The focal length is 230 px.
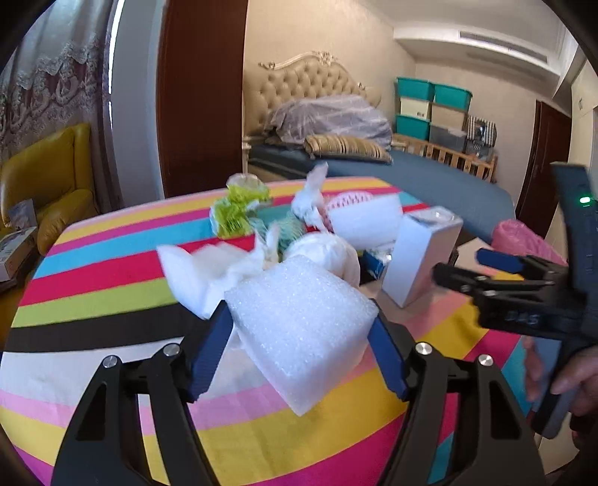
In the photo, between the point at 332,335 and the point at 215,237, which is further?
the point at 215,237

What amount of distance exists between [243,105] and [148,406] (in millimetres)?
2025

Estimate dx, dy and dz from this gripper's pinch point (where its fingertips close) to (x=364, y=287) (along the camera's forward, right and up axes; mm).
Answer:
(106, 71, -9)

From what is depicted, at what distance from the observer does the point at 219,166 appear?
693mm

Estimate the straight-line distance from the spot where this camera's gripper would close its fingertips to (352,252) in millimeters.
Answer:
75

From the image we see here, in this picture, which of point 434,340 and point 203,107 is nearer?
point 434,340

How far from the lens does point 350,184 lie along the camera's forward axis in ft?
1.728

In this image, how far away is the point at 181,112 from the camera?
1.741ft

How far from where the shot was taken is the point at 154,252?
26.9cm

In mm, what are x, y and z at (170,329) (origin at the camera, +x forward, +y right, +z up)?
(174, -115, -74)

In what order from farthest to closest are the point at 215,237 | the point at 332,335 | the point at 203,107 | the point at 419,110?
the point at 419,110
the point at 203,107
the point at 215,237
the point at 332,335

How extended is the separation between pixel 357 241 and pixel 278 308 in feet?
0.533

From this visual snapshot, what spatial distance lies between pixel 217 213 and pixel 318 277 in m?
0.227

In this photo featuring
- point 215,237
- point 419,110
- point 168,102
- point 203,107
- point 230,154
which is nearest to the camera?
point 215,237

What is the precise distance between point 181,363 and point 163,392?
0.057ft

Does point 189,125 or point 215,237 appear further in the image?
point 189,125

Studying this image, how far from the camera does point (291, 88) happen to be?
5.799ft

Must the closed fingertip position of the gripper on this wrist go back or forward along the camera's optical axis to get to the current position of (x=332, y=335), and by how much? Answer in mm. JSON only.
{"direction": "back", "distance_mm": 37}

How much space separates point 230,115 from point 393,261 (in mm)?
676

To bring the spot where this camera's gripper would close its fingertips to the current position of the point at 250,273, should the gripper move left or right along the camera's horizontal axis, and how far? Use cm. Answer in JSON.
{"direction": "left", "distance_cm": 3.6}

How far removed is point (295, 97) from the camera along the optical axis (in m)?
1.835

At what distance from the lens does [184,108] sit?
53.0cm

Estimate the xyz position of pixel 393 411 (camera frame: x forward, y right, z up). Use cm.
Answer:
(12.5, 6.9, -11.9)

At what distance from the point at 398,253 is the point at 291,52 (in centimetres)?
238.8

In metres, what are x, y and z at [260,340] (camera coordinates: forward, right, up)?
(0.091, -0.016, -0.039)

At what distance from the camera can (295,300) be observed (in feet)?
0.355

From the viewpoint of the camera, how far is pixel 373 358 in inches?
6.49
